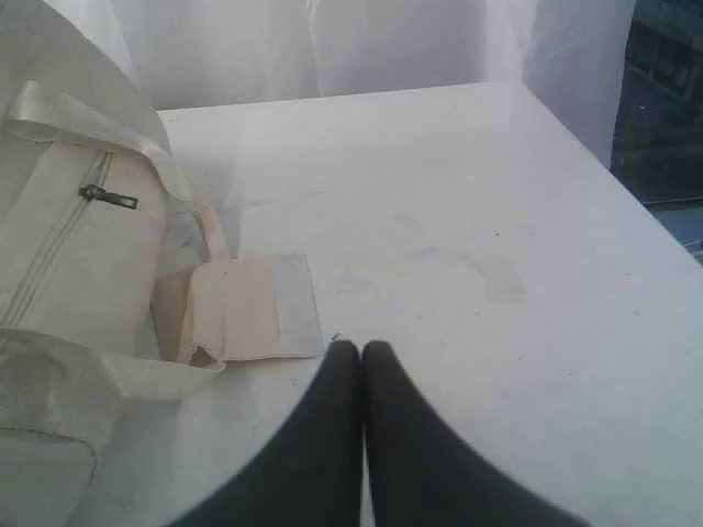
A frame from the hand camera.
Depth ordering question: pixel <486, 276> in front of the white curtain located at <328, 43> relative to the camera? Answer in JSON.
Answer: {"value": true}
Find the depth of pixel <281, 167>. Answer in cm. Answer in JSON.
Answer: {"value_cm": 50.9}
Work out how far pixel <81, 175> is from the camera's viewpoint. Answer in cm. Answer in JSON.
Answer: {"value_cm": 29.0}
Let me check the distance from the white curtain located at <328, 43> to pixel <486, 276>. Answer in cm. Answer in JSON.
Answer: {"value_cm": 44.3}
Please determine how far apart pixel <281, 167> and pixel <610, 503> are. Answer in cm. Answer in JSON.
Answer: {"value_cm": 37.1}
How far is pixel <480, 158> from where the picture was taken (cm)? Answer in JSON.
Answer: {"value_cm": 50.4}
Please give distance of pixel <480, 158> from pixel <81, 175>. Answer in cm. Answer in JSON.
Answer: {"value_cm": 34.2}
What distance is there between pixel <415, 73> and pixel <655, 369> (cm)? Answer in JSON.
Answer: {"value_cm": 51.7}
